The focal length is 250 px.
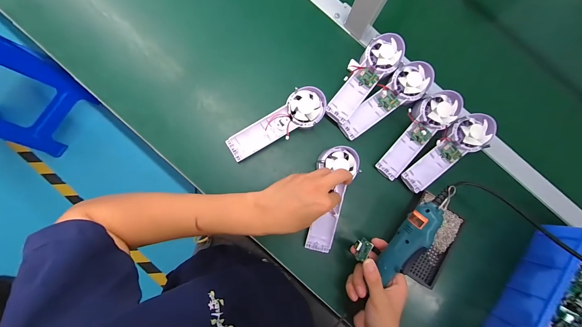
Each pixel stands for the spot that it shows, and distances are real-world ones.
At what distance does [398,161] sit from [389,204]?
0.080 metres

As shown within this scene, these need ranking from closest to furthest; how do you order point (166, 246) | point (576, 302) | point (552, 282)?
point (552, 282) < point (576, 302) < point (166, 246)

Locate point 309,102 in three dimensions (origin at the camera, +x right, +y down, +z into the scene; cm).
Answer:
(3.1, -9.8, 40.5)

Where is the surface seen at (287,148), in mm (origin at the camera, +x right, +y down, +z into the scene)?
(-6, -26, 440)

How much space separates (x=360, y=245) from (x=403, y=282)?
8.6 cm

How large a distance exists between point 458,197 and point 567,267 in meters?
0.170

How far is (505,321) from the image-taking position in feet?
1.314

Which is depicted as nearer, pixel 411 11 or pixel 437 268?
pixel 437 268

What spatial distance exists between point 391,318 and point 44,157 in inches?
55.37

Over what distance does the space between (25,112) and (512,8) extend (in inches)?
82.50

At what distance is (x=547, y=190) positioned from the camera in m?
0.497

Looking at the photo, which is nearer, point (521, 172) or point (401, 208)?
point (401, 208)

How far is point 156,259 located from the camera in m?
1.102

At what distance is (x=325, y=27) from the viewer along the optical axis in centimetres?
48.1

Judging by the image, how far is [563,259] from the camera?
39.0 centimetres

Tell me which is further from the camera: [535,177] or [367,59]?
[535,177]

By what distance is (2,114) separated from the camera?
1123mm

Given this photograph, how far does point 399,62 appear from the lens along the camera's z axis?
0.436m

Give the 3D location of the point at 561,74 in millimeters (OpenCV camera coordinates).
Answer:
(867, -287, 805)

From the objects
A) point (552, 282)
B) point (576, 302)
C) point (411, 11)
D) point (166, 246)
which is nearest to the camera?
point (552, 282)

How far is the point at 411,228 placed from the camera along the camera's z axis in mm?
352

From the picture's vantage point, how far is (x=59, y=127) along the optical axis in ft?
3.413

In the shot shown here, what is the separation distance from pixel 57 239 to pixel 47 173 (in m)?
1.232
